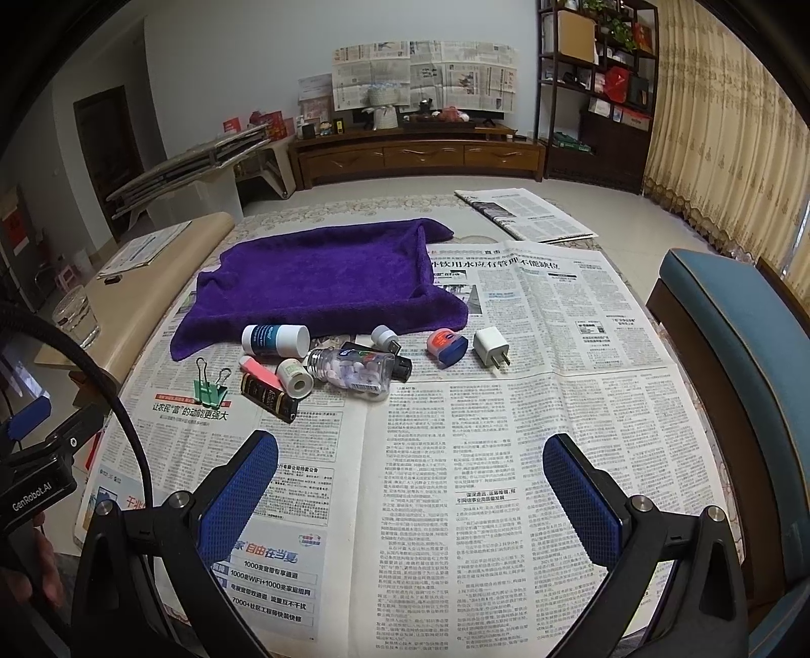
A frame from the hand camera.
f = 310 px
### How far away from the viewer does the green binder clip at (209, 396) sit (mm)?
299 mm

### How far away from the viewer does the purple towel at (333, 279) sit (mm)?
426 mm

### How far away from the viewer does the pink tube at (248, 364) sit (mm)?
317 mm

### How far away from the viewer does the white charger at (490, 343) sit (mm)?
303 mm

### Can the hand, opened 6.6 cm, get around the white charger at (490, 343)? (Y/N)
Y

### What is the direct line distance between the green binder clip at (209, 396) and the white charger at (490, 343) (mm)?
314 mm

